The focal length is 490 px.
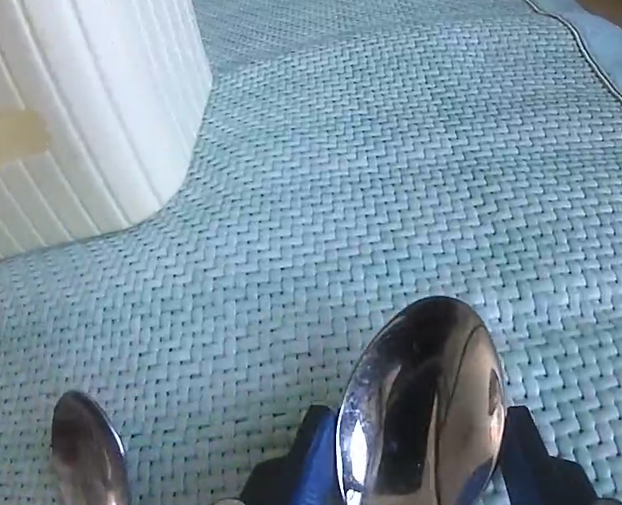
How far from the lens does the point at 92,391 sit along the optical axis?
15.0 cm

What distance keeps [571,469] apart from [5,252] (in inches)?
9.11

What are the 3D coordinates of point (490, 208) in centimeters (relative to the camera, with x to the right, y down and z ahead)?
(6.4, -1.7, 16.8)

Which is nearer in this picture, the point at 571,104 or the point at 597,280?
the point at 597,280

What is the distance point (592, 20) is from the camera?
249 mm

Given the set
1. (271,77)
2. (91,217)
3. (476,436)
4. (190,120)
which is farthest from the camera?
(271,77)

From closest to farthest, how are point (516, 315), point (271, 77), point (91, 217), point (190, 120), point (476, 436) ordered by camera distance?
point (476, 436)
point (516, 315)
point (91, 217)
point (190, 120)
point (271, 77)

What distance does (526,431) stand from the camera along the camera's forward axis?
3.66 inches

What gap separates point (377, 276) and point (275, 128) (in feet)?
0.324

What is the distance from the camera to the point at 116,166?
172 millimetres

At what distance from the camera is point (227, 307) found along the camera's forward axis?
0.161m

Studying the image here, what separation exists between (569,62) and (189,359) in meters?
0.236

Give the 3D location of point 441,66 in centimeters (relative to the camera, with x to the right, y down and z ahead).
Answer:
(6.4, -9.8, 23.5)

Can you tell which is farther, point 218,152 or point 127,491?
point 218,152

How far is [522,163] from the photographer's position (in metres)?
0.181

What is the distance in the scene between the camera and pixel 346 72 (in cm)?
24.5

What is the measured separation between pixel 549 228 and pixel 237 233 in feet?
0.369

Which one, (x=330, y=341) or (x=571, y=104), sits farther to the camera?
(x=571, y=104)

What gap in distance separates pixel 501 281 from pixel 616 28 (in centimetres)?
21.9

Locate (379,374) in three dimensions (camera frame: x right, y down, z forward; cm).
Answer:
(1.5, 2.7, 10.5)

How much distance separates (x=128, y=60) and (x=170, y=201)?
0.223 feet

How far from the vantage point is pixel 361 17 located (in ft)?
0.961

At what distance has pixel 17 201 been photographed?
0.577 feet
